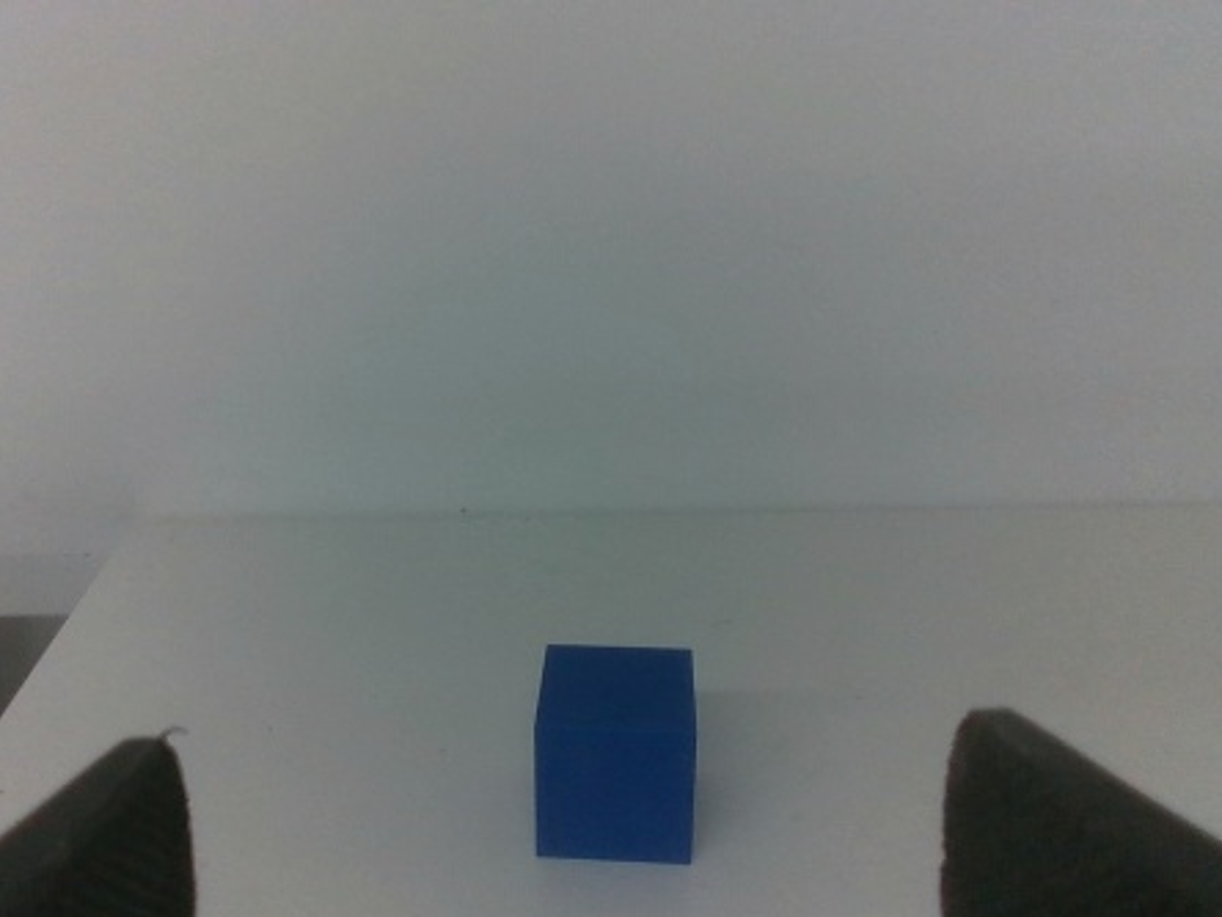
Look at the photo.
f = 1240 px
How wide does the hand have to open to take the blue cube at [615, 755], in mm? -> I'd estimate 49 millimetres.
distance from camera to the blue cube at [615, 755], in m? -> Looks like 0.384 metres.
